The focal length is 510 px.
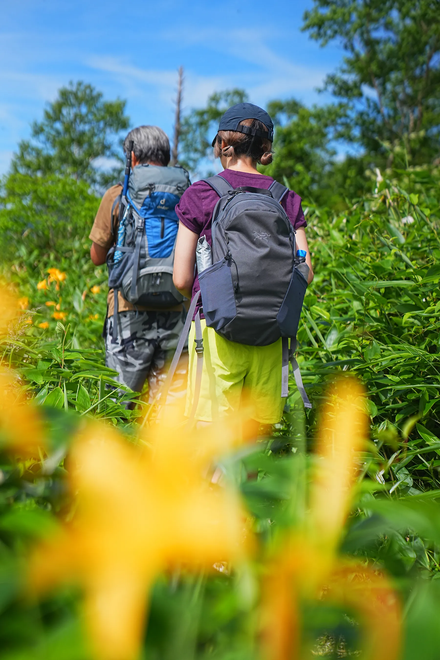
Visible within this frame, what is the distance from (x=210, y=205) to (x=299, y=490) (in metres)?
1.67

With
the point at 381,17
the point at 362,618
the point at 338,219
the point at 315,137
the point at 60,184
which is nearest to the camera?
the point at 362,618

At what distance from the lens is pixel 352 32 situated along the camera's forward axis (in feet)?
72.9

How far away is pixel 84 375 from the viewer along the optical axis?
1098mm

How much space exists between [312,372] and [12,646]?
211cm

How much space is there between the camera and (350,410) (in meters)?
0.31

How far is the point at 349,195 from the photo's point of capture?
554cm

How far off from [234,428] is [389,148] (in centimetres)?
374

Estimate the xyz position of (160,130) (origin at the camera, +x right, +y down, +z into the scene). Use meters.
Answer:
(-0.32, -1.05, 2.69)

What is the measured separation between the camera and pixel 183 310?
2.78m

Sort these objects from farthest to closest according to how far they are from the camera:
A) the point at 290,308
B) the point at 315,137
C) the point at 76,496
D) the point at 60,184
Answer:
the point at 315,137, the point at 60,184, the point at 290,308, the point at 76,496

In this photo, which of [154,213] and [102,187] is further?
[102,187]

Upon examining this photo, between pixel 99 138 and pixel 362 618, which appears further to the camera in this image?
pixel 99 138

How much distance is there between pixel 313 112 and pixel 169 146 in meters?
28.8

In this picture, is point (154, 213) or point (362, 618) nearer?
point (362, 618)

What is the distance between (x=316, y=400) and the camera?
2410mm

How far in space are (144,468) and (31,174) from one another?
34.9 metres

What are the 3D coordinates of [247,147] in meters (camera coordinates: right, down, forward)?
(0.11, -0.71, 1.97)

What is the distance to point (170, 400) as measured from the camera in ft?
8.87

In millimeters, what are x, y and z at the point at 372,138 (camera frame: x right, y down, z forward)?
(7198, -9033, 24047)

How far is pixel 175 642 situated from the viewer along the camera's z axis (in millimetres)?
263

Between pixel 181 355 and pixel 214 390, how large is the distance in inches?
35.5

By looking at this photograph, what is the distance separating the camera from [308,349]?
2523 millimetres
